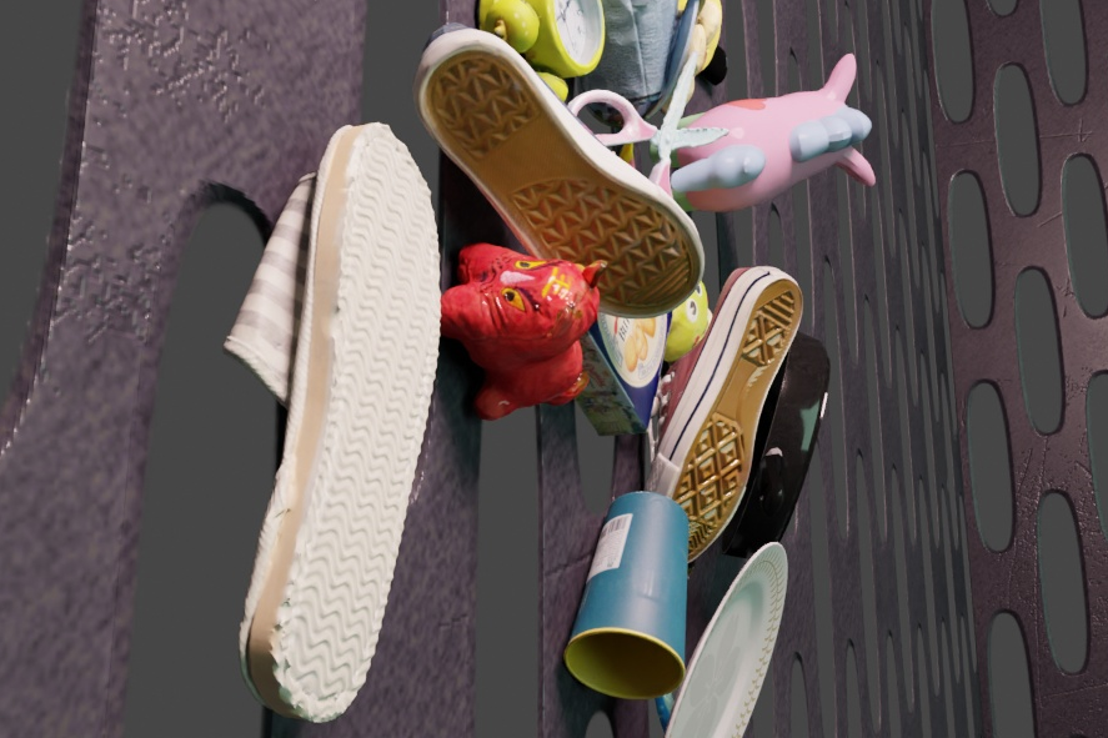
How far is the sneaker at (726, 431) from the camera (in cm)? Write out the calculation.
Opposite edges: (784, 271), (688, 560)
Actual size across the line of sight ≈ 23.4 cm
Size in pixels = √((784 − 688)² + (560 − 271)²) = 305 px
Focal length ≈ 1150 px
Depth = focal length × actual size / size in pixels = 1150 × 23.4 / 305 = 88.2 cm
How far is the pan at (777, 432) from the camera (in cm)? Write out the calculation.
Opposite edges: (811, 336), (746, 557)
Actual size across the line of sight ≈ 18.5 cm
Size in pixels = √((811 − 746)² + (557 − 336)²) = 230 px
Depth = focal length × actual size / size in pixels = 1150 × 18.5 / 230 = 92.5 cm
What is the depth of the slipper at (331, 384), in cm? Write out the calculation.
Opposite edges: (350, 124), (308, 721)
Actual size across the line of sight ≈ 26.6 cm
Size in pixels = √((350 − 308)² + (721 − 124)²) = 598 px
Depth = focal length × actual size / size in pixels = 1150 × 26.6 / 598 = 51.2 cm
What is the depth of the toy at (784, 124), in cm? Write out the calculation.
Opposite edges: (676, 157), (871, 120)
Actual size across the line of sight ≈ 17.3 cm
Size in pixels = √((871 − 676)² + (157 − 120)²) = 198 px
Depth = focal length × actual size / size in pixels = 1150 × 17.3 / 198 = 100.5 cm
